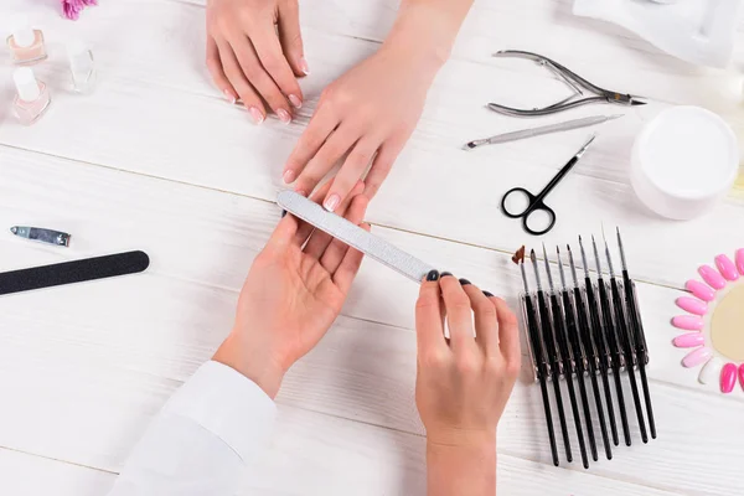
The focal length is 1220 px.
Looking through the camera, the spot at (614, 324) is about 1021 millimeters away.
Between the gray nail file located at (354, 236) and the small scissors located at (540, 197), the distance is 178 millimeters.
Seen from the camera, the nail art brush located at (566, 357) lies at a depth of 1015 millimeters.
